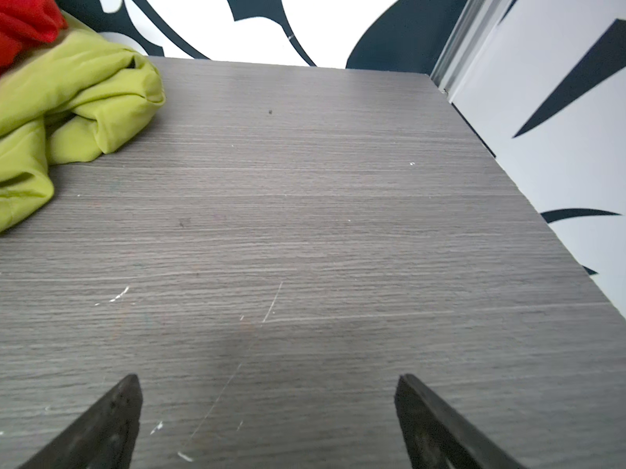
Q1. Estimate how far from the lens the surface at (x=564, y=31) is.
A1. Around 12.5 in

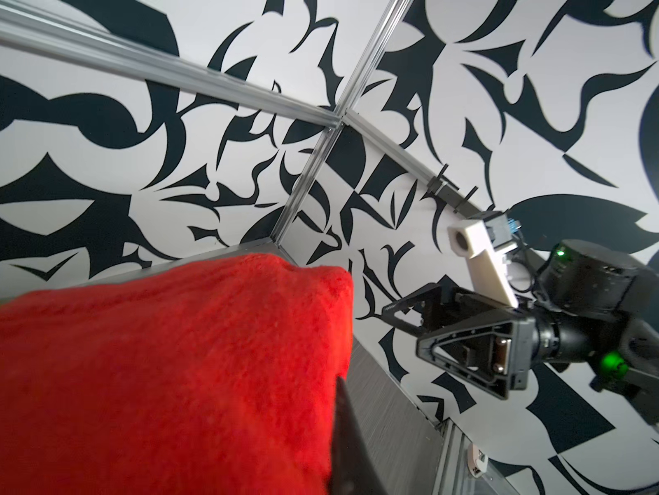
Q2. Estimate how far from the lens the surface at (x=549, y=397) is.
A2. Around 26.4 in

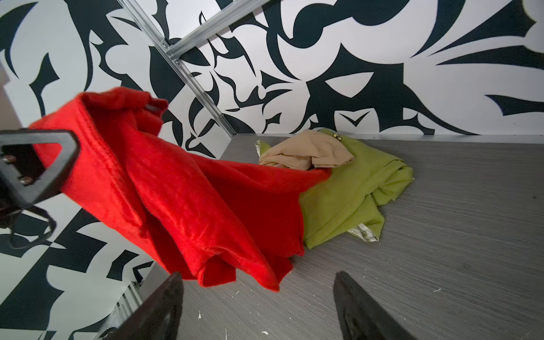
Q3. Estimate how far from the lens the surface at (x=133, y=188) is.
A3. Around 7.5 in

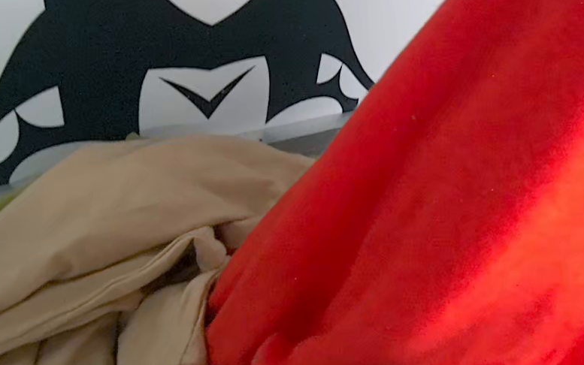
Q4. Estimate how far from the lens the surface at (x=120, y=234) is.
A4. Around 13.8 in

